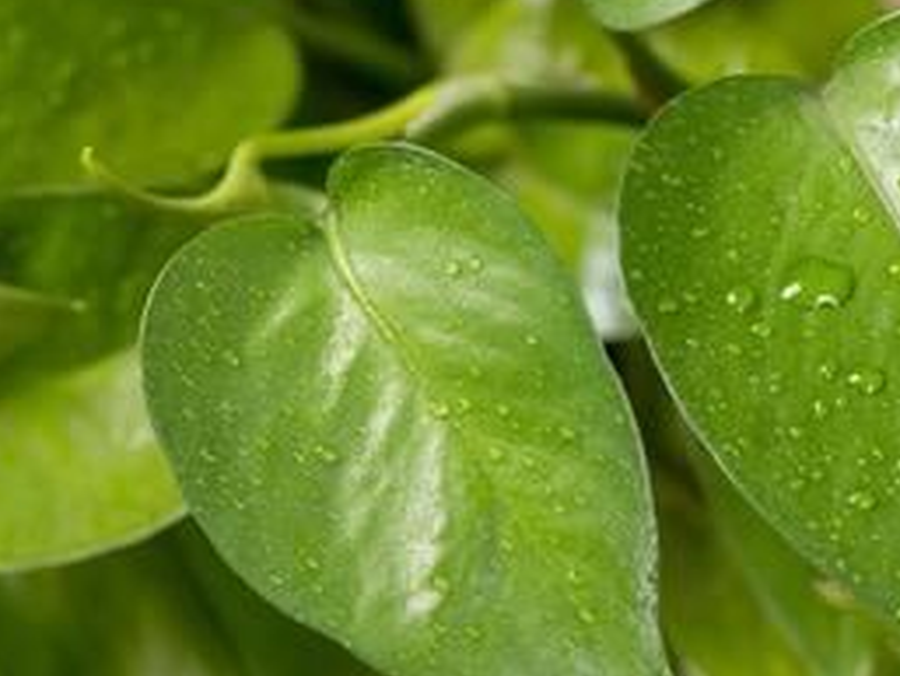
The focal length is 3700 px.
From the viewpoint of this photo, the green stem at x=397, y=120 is 40.5 centimetres away.
